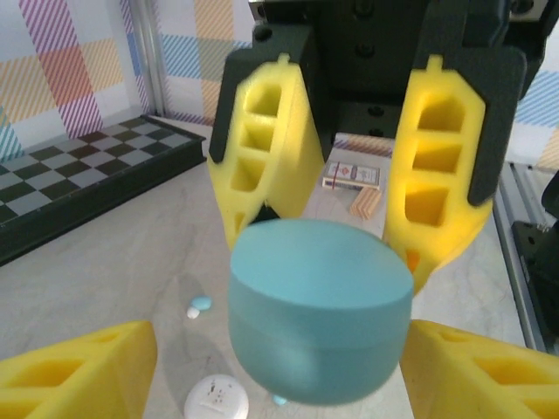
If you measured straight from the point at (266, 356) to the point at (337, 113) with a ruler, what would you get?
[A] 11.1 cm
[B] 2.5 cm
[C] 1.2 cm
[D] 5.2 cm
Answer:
[A] 11.1 cm
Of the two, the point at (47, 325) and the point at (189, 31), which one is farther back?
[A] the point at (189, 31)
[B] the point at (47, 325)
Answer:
[A] the point at (189, 31)
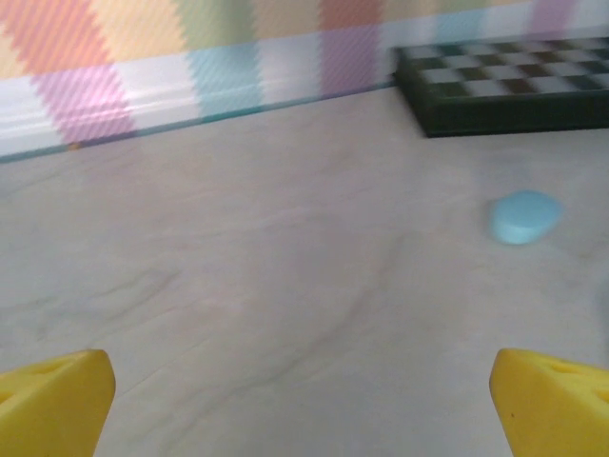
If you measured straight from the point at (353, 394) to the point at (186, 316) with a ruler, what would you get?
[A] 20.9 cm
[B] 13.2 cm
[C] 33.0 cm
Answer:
[B] 13.2 cm
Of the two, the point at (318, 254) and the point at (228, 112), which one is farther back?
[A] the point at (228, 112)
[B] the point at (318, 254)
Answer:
[A] the point at (228, 112)
